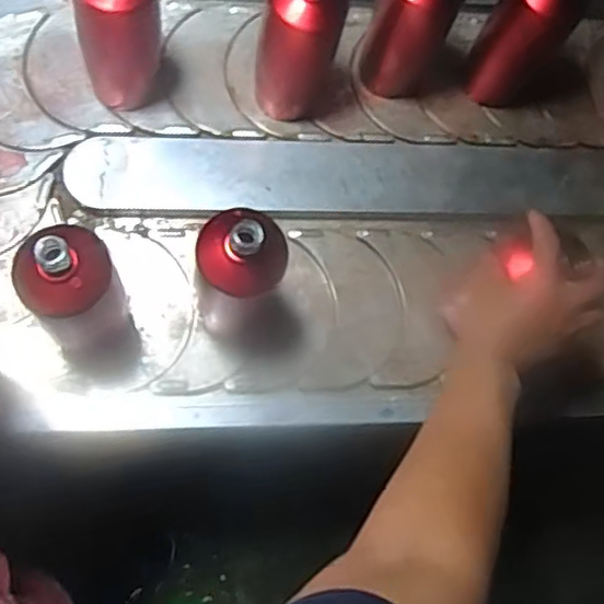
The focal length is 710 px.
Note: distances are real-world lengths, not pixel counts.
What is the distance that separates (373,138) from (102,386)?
0.418m

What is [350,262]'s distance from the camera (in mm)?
802

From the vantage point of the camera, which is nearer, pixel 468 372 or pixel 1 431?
pixel 468 372

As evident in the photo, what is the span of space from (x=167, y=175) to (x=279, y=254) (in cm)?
24.6

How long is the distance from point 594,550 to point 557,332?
1134 mm

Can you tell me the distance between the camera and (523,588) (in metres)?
1.542

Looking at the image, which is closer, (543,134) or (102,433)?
(102,433)

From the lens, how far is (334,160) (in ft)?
2.660

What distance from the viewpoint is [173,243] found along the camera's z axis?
30.43 inches

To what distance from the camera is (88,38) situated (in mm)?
745

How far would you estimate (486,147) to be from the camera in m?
0.856

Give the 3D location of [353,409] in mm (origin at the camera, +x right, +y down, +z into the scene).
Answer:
(53, 111, 737)

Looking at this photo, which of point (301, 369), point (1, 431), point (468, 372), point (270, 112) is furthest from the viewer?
point (270, 112)

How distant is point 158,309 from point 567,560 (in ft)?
3.861

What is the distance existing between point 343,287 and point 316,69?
24.6 centimetres

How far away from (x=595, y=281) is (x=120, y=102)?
529mm

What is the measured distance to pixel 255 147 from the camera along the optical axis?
0.800 m

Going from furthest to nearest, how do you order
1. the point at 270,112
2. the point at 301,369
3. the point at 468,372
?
1. the point at 270,112
2. the point at 301,369
3. the point at 468,372

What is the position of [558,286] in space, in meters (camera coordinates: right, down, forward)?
(0.201, -0.013, 0.562)

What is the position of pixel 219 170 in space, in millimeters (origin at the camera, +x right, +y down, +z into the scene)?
(-91, -145, 775)

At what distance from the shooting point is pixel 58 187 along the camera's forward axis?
0.757 metres

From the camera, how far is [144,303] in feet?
2.459
